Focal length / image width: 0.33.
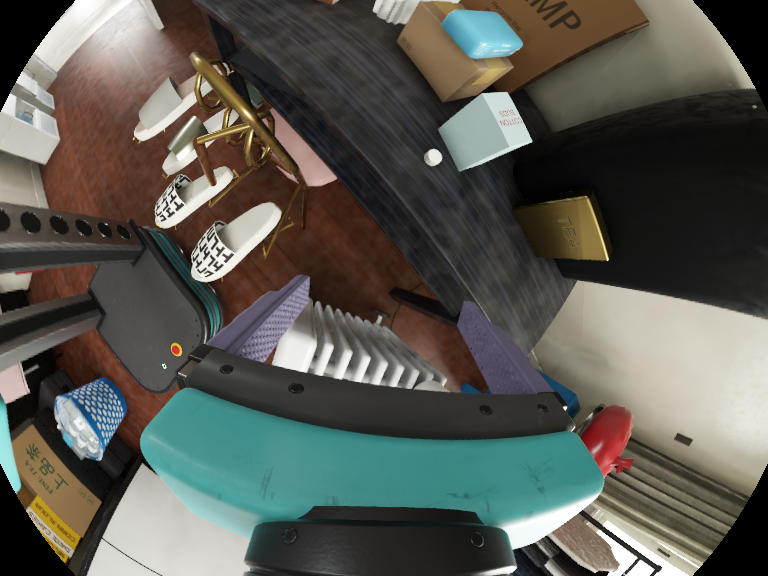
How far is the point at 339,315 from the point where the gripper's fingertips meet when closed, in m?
0.71

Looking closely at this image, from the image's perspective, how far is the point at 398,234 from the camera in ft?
1.84

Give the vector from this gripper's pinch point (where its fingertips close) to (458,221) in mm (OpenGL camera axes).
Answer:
(109, 110, -149)

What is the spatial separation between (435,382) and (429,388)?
36 millimetres

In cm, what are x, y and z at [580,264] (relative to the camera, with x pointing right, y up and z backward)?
(36.3, 4.3, -37.1)

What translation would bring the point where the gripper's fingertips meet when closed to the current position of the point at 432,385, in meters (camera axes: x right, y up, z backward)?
(0.108, -0.209, -0.332)

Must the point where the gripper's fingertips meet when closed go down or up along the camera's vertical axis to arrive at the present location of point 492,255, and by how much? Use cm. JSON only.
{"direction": "up", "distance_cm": 6.4}

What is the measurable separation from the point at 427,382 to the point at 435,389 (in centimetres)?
3.9

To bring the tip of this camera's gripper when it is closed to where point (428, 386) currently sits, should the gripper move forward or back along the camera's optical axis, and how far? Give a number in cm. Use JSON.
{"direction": "forward", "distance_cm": 33.0}

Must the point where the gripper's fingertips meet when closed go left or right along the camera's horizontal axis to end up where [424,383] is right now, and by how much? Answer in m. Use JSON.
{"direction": "right", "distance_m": 0.092}

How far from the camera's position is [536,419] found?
65 millimetres

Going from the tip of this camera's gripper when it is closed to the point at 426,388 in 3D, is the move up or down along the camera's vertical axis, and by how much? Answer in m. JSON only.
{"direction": "down", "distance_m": 0.213}

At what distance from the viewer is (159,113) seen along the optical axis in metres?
0.28

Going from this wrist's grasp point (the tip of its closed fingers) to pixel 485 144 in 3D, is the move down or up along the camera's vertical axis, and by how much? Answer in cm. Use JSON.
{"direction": "up", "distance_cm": 19.4}

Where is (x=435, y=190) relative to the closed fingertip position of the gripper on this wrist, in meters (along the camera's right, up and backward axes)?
(0.072, 0.151, -0.133)

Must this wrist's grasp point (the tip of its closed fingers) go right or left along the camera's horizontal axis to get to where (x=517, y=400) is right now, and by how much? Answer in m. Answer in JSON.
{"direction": "right", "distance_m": 0.045}

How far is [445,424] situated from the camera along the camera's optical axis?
0.06 m

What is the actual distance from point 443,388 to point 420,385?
55 millimetres

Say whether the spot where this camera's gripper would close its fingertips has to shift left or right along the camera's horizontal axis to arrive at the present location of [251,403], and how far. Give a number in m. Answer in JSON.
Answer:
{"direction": "left", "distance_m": 0.037}

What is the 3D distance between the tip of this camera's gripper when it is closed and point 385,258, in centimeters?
91.4
